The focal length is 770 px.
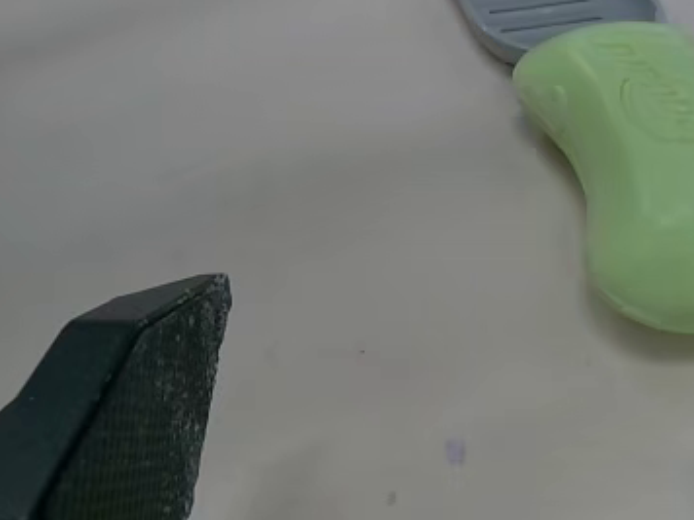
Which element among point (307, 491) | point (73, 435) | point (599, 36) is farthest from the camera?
point (599, 36)

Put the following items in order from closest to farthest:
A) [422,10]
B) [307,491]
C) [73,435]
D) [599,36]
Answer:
[73,435]
[307,491]
[599,36]
[422,10]

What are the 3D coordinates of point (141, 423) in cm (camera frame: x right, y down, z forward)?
(-1.9, 1.6, 7.5)

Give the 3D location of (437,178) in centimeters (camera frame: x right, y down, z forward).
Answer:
(2.3, -2.1, 19.0)

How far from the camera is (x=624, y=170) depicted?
15.4 cm

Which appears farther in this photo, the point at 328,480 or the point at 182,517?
the point at 328,480

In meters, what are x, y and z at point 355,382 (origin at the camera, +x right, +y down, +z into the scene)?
(0.002, 0.023, 0.147)

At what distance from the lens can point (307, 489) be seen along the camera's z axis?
131mm

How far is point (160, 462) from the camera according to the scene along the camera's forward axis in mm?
80

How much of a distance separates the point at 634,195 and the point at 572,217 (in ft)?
0.108

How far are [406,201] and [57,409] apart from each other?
0.128m

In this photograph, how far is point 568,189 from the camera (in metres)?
0.187

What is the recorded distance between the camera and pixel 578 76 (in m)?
0.175

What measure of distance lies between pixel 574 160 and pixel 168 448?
0.125m

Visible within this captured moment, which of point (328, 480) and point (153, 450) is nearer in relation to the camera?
point (153, 450)

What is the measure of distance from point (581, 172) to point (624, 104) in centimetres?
1.8

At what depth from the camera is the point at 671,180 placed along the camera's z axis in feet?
0.486

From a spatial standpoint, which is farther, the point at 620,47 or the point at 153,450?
the point at 620,47

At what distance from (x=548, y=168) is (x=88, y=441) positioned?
0.152m

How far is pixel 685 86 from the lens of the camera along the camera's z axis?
0.168 metres

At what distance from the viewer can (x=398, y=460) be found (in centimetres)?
13.5

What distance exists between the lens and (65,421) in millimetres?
65
